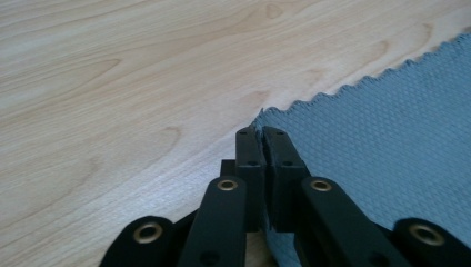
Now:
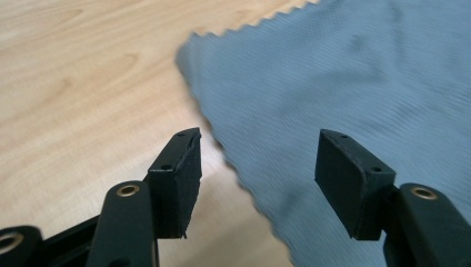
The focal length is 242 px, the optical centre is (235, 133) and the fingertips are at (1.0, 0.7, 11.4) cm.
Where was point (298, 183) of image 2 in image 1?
out of view
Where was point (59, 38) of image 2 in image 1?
[91, 98]
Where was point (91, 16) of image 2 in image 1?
[131, 68]
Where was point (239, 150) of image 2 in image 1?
out of view
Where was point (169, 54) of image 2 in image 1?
[220, 130]
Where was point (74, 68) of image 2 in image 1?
[105, 144]
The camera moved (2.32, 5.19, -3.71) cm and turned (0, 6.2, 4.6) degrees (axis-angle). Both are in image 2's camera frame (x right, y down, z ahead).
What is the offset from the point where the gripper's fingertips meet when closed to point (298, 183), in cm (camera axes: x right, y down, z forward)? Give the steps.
In image 1: out of view, so can't triangulate
Depth ≈ 12.0 cm
Right of the camera = (x - centre x) × depth / focal length = (298 - 235) × 12.0 / 242 = 3.1 cm
Down from the camera = (y - centre y) × depth / focal length = (183 - 133) × 12.0 / 242 = 2.5 cm
Offset = (right, down, depth) - fingertips = (3.1, 2.5, 12.0) - (1.0, 0.7, 11.4) = (2.1, 1.8, 0.6) cm
Between the fingers? no
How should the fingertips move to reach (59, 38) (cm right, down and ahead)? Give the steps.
In image 1: (91, 98)
Lens distortion: small
With the camera's turn undone = (91, 98) rotated by (0, -6.2, -4.6) degrees = (50, 109)
Parallax in y = 109 - 38 = 71 px
Pixels from centre = 109 - 133 = -24 px
Depth = (focal length × move down - pixels from centre × move ahead) / parallax = (242 × 5.19 - (-24) × (-3.71)) / 71 = (1255.98 - 89.04) / 71 = 1166.94 / 71 = 16.4 cm
Right of the camera ≈ -12.1 cm
Down from the camera ≈ -6.6 cm
Offset = (right, down, depth) - fingertips = (-12.1, -6.6, 16.4) - (1.0, 0.7, 11.4) = (-13.1, -7.3, 5.0) cm
Between the fingers? no
